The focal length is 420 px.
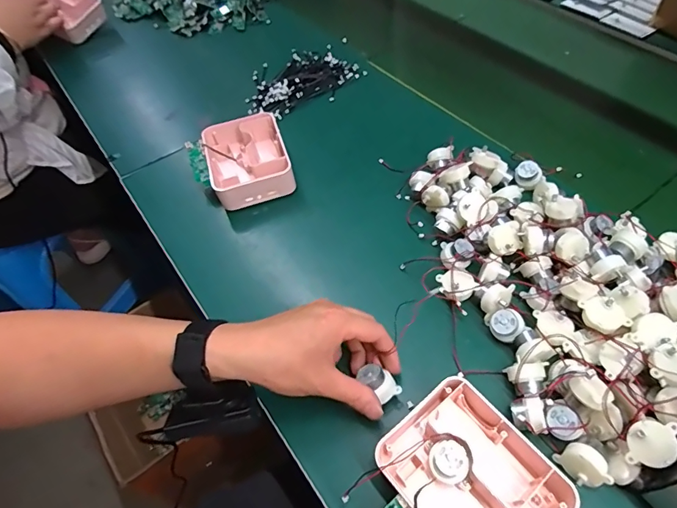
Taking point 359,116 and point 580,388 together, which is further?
point 359,116

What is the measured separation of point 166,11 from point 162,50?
7.5 centimetres

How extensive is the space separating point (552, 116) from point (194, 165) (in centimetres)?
51.9

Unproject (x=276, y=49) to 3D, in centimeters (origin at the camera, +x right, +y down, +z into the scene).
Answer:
(-11.9, -40.4, 85.2)

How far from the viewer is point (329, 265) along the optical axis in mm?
494

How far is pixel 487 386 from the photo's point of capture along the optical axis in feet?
1.252

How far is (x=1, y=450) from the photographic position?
3.073 ft

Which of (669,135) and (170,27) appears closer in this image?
(669,135)

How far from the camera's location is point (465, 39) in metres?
0.760

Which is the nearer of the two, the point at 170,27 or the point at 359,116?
the point at 359,116

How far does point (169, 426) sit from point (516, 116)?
60.0cm

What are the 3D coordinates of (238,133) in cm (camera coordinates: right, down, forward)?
(-13.4, -16.4, 59.1)

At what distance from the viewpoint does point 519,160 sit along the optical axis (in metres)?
0.512

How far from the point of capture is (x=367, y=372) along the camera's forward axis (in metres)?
0.375

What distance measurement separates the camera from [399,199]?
1.736 ft

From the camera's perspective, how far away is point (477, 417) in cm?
35.7

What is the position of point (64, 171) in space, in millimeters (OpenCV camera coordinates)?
(-539, -163, 892)

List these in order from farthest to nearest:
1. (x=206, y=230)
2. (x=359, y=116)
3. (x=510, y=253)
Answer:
1. (x=359, y=116)
2. (x=206, y=230)
3. (x=510, y=253)

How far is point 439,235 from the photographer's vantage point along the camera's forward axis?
47.9cm

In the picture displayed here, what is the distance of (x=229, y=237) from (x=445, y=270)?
0.271 m

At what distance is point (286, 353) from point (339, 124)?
0.412 metres

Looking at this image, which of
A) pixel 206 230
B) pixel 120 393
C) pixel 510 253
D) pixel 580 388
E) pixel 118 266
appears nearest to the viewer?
pixel 580 388

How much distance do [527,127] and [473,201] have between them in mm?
246
